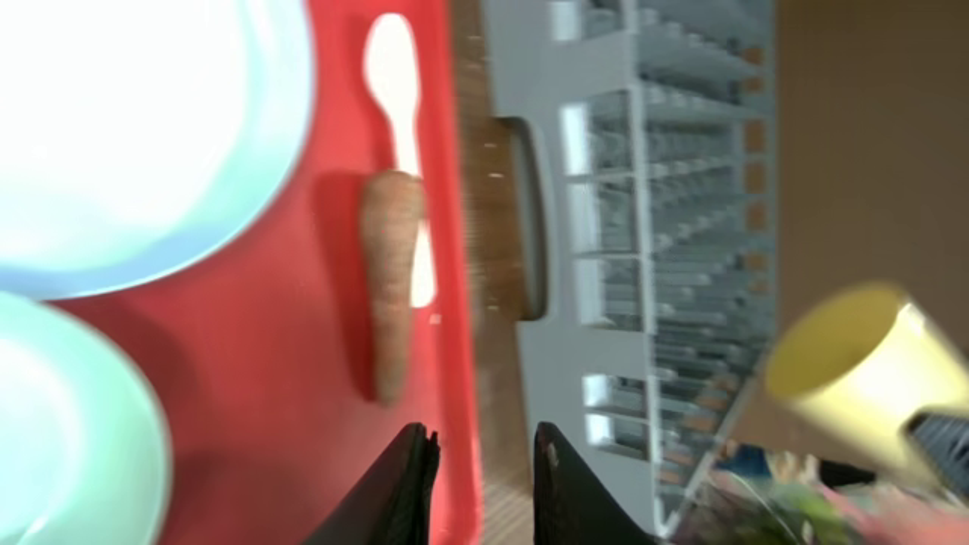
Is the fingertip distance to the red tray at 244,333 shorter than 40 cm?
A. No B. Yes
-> B
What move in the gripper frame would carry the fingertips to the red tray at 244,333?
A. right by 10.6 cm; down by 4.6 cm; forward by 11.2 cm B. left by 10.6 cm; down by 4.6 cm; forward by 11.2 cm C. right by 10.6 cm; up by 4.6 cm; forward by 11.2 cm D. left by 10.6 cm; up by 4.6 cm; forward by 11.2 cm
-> B
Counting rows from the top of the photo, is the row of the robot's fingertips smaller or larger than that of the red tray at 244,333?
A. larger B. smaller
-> A
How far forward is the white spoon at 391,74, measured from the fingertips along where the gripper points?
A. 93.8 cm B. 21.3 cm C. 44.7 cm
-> B
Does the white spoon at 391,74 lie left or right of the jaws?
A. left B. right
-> A
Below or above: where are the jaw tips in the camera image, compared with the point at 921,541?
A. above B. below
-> A
